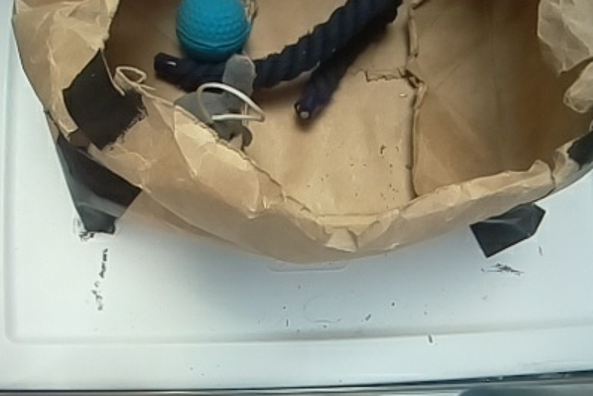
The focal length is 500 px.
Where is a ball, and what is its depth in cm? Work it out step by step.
Location: (211, 15)
Edge pixels: (177, 23), (250, 23)
Size in the image = 250 - 177 = 73 px
Physical size ≈ 4.1 cm
Depth = focal length · physical size / size in the image = 500 · 4.1 / 73 = 28.1 cm
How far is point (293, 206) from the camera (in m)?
0.167
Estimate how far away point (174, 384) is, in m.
0.292
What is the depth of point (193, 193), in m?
0.178
